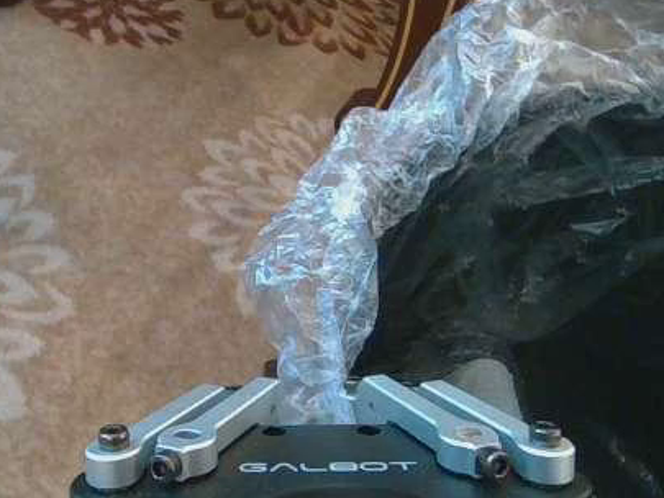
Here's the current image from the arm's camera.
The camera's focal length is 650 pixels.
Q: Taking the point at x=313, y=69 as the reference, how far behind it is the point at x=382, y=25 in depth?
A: 20.4cm
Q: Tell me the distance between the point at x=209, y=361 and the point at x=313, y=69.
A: 56.5cm
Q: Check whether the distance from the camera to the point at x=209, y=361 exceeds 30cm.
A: yep
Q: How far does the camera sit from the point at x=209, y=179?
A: 73.9cm
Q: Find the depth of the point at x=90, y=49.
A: 81.1cm
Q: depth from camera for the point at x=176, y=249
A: 65.0cm
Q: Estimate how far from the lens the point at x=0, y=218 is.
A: 58.8cm
